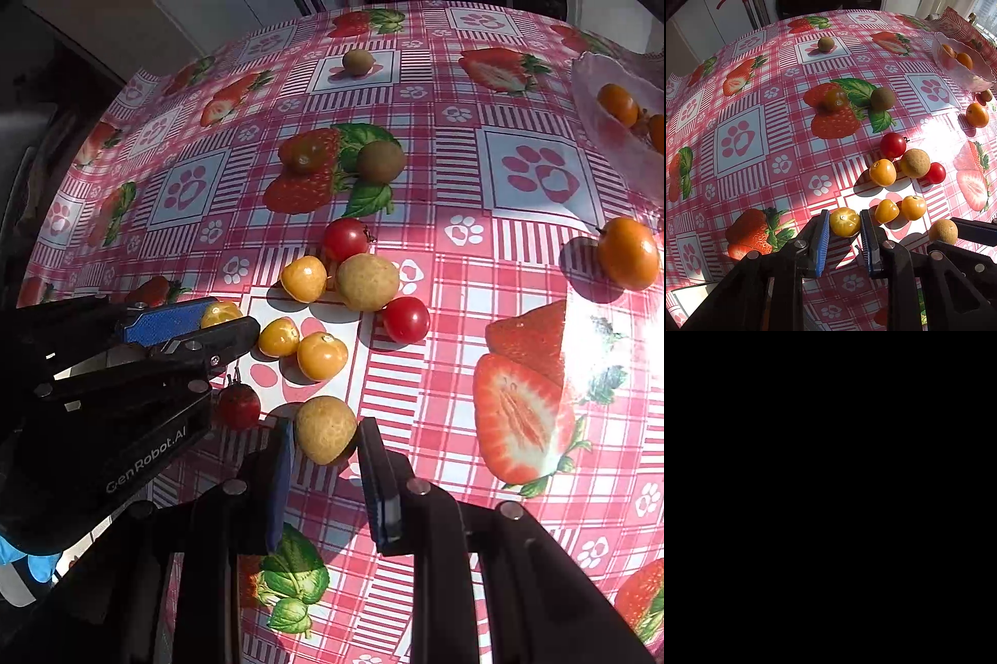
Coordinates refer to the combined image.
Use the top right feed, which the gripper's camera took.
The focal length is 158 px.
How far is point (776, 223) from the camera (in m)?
0.13
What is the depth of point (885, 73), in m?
0.17
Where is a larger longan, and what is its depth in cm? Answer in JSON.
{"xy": [915, 163], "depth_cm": 11.8}
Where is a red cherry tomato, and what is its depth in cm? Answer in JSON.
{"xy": [893, 145], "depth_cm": 12.7}
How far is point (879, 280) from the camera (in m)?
0.12
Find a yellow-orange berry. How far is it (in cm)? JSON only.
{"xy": [844, 221], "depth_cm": 11.1}
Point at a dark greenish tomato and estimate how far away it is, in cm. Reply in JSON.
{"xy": [836, 99], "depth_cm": 13.6}
